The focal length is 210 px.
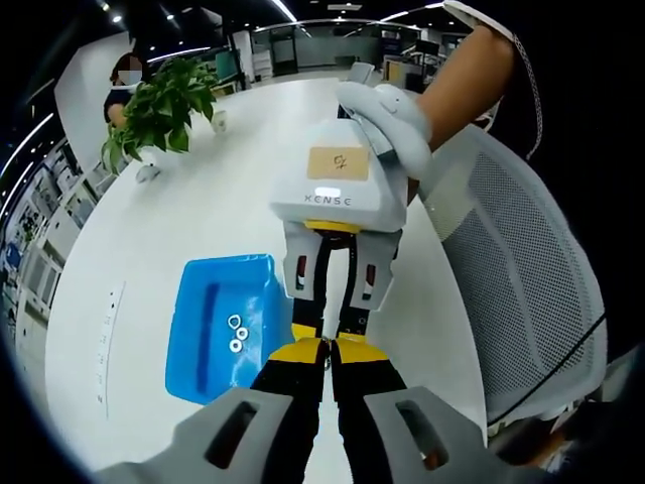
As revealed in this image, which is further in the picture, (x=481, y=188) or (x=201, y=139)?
(x=201, y=139)

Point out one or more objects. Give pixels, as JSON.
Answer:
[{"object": "mesh chair", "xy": [523, 282]}]

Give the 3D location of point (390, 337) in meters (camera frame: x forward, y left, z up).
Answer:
(0.213, -0.072, -0.105)

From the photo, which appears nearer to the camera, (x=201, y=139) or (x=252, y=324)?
(x=252, y=324)

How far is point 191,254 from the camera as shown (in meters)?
0.301

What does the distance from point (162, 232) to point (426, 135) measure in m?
0.460

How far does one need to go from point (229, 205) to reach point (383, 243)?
323 mm

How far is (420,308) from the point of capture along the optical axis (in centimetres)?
23.1

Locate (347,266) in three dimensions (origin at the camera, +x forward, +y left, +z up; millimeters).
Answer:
(275, -28, -31)

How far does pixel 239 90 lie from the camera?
1350 millimetres

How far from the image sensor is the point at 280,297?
25.1 cm

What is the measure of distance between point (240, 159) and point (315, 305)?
1.505 ft

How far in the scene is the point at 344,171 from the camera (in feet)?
0.270

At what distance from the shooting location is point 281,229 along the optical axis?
1.053 feet

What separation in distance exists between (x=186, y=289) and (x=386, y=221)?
23.9 centimetres

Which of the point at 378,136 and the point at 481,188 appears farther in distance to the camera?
the point at 481,188

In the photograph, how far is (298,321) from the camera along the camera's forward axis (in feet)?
0.520

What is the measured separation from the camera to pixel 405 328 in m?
0.218
